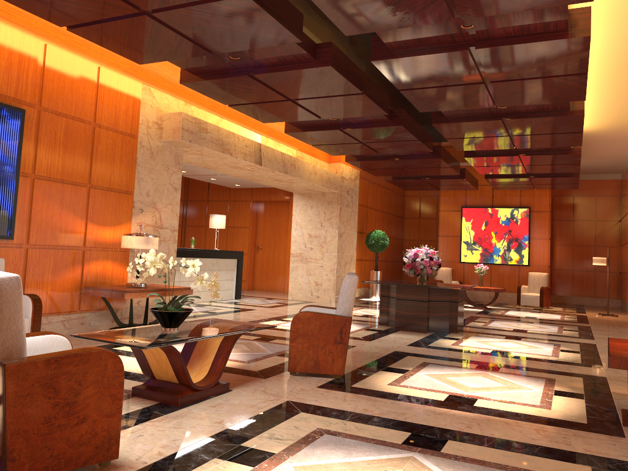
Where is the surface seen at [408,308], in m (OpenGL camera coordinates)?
(1.50, -1.50, -8.64)

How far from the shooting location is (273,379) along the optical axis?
4.83 meters

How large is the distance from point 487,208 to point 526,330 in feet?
24.5

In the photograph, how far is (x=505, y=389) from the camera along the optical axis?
492 centimetres

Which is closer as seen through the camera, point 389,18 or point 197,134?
point 389,18

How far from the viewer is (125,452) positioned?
116 inches

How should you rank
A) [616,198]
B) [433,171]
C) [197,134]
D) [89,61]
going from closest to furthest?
1. [89,61]
2. [197,134]
3. [433,171]
4. [616,198]

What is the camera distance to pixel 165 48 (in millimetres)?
5912

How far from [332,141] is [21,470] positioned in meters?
8.40

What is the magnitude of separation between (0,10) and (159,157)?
9.45ft

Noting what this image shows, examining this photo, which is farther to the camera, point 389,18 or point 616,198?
point 616,198

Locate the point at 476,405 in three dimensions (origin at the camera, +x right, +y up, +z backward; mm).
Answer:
(1286, -1517, -4309)

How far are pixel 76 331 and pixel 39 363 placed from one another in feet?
15.6

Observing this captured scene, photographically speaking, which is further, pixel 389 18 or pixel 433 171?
pixel 433 171

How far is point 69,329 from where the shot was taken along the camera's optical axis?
675 cm

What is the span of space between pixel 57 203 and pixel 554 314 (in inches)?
449

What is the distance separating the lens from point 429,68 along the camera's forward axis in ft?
20.1

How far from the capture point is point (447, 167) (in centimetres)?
1236

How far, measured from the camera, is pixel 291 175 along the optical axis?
36.9 ft

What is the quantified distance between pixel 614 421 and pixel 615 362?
2.18 feet

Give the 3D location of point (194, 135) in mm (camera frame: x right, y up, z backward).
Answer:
(-1843, 1207, -8355)

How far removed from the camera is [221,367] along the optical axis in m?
4.31

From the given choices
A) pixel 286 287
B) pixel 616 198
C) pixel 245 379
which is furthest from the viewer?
pixel 616 198
